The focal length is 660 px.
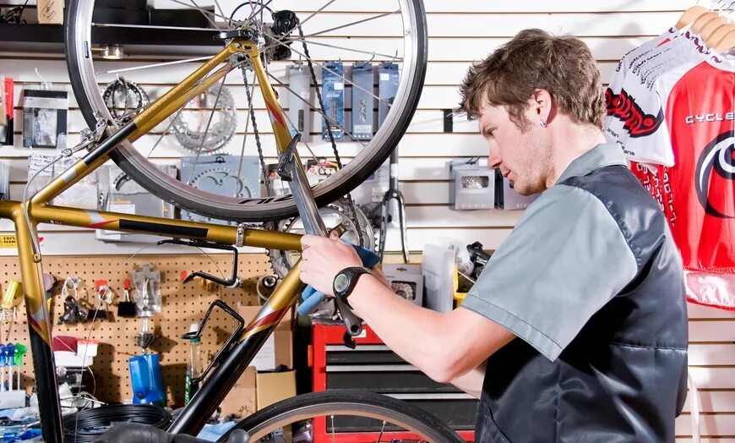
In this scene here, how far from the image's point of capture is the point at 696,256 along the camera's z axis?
2.42 meters

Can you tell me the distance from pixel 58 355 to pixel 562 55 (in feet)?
6.98

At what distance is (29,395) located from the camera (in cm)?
249

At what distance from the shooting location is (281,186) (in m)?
2.63

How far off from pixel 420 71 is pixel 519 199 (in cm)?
118

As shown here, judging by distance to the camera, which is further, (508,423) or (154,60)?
(154,60)

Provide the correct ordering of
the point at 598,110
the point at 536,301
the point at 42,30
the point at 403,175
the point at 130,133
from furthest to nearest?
the point at 403,175 → the point at 42,30 → the point at 130,133 → the point at 598,110 → the point at 536,301

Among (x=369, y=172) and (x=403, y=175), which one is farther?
(x=403, y=175)

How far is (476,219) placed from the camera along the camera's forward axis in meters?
2.81

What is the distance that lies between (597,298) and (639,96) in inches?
68.0

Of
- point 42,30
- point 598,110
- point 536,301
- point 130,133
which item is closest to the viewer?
point 536,301

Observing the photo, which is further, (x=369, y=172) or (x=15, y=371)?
(x=15, y=371)

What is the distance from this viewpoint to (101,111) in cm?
161

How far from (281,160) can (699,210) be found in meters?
1.75

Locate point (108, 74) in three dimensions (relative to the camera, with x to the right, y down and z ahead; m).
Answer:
(-1.02, -0.58, 2.61)

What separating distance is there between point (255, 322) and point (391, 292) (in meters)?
0.51

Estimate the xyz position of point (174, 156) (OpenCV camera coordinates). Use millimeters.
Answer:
(-775, -259, 2656)

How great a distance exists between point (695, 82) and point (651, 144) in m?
0.26

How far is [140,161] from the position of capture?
1606 mm

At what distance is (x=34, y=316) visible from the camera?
58.7 inches

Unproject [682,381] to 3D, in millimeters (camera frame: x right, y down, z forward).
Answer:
(585, 298, 1229)

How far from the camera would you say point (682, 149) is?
2.42 meters

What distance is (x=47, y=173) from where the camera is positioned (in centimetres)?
256
